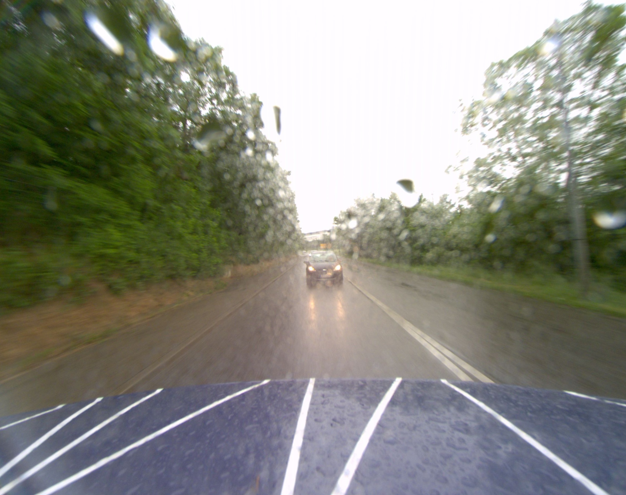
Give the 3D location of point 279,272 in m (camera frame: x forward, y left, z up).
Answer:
(19.19, 2.53, -1.85)

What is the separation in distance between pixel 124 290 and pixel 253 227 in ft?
54.2

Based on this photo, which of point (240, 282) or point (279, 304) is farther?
point (240, 282)

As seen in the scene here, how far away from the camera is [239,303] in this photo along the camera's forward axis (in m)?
8.12

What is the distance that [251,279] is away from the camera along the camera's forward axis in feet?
50.7

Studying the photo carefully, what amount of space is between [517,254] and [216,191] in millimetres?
18197

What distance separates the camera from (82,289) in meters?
5.42

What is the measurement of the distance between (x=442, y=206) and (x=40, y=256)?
65.1ft

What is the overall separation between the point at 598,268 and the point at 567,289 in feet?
6.23

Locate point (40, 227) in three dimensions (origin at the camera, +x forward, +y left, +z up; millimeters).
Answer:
(5746, 6119, 444)

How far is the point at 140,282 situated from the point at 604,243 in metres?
14.8

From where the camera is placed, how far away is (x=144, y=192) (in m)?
7.46

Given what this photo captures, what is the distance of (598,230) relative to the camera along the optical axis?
7.65 m

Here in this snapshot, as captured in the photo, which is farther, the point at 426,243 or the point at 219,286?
the point at 426,243

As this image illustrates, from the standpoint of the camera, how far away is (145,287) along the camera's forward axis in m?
7.36

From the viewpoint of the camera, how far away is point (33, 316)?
454 centimetres

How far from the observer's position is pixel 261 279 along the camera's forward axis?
49.0ft

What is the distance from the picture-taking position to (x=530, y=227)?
35.1 ft

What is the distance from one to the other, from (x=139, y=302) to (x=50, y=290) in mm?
2387

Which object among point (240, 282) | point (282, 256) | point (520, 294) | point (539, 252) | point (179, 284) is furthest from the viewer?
point (282, 256)

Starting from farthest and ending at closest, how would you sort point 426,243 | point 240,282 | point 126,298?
point 426,243, point 240,282, point 126,298

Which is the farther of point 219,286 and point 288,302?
point 219,286

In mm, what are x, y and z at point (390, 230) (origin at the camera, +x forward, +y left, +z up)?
(24890, -7525, 1645)
